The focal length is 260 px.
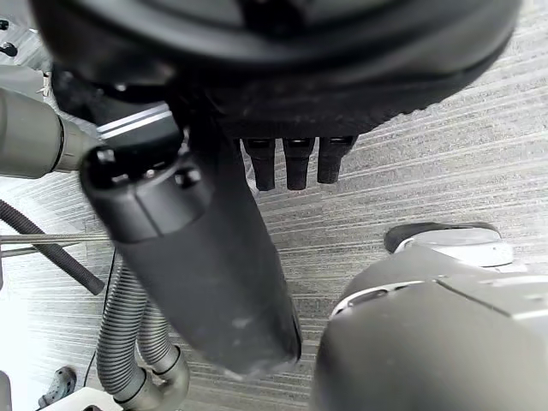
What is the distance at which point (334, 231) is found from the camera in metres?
0.610

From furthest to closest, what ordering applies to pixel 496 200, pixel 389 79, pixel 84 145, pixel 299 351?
pixel 496 200, pixel 84 145, pixel 299 351, pixel 389 79

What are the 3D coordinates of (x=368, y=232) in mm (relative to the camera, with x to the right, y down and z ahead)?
(206, 54, 582)

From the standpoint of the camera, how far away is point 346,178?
60.7 cm

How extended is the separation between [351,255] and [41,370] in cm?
138.0

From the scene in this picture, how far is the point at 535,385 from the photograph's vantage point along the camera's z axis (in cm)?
8.0

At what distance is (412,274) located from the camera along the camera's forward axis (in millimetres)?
142

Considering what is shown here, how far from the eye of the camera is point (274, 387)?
26.75 inches

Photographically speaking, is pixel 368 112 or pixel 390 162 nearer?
pixel 368 112

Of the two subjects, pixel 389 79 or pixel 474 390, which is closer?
pixel 389 79

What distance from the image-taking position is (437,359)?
0.093 meters

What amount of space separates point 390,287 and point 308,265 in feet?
1.678

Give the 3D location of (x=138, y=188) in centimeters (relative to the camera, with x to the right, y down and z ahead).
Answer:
(-2.5, -0.4, 4.7)

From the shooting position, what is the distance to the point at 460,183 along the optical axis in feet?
1.726

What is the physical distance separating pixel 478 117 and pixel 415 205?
21.0cm

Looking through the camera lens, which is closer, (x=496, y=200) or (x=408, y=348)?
(x=408, y=348)

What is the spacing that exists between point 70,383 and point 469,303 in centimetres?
137.6

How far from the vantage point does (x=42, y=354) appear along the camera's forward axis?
1.056 metres

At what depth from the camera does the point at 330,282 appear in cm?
61.4

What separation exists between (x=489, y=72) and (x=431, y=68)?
25.71 inches

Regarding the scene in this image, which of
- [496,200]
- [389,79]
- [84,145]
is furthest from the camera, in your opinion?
[496,200]

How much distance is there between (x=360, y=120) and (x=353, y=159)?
0.560m

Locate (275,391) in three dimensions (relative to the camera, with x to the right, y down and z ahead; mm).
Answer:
(-5, 484, 680)
